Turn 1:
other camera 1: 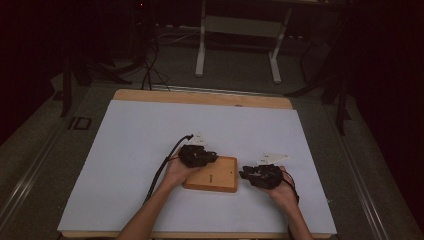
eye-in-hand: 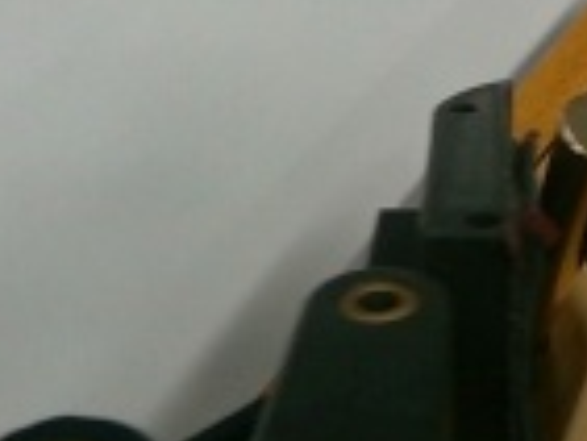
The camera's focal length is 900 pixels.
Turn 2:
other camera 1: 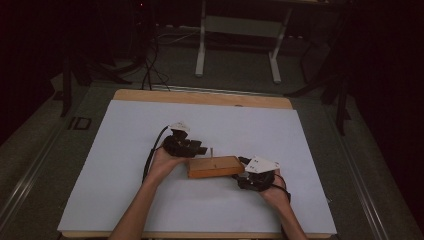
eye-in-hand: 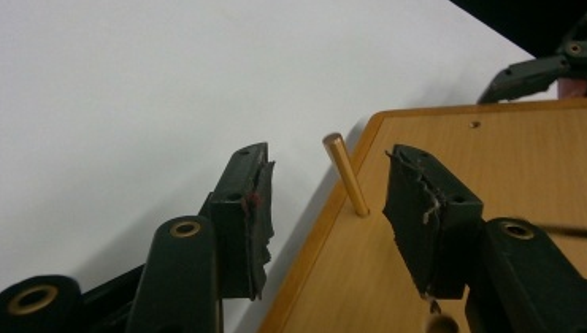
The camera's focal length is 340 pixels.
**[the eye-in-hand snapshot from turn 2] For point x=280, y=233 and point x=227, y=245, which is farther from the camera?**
point x=280, y=233

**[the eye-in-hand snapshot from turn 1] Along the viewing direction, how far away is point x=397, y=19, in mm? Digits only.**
162

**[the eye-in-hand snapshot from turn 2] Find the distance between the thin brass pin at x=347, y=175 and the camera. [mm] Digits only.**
137

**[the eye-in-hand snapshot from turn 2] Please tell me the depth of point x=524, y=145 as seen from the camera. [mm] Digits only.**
152

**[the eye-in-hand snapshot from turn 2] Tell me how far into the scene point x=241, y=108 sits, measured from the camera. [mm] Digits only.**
198

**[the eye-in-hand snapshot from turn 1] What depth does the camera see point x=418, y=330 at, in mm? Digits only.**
64

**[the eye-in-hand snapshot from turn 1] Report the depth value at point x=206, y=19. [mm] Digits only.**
161

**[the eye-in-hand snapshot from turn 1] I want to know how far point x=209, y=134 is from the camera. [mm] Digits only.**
148

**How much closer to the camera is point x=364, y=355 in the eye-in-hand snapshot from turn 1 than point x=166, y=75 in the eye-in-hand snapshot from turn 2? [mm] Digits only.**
130

